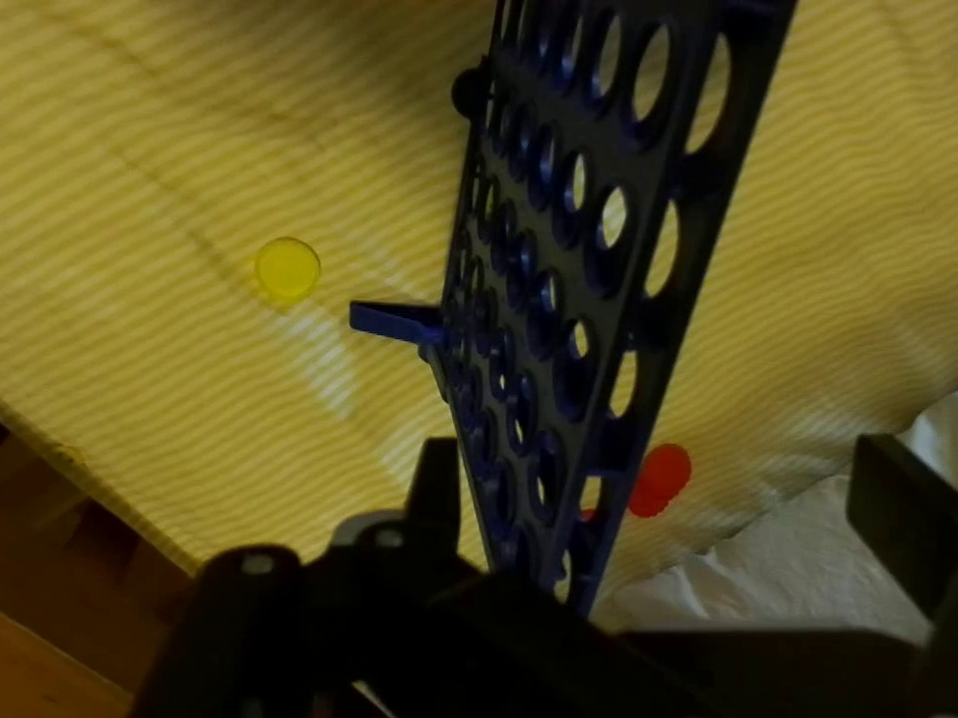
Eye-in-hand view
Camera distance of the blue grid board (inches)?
8.8 in

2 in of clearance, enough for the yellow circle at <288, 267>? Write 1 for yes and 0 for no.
1

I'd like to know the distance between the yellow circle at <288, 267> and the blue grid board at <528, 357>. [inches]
8.1 in

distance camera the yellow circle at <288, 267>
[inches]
15.0 in

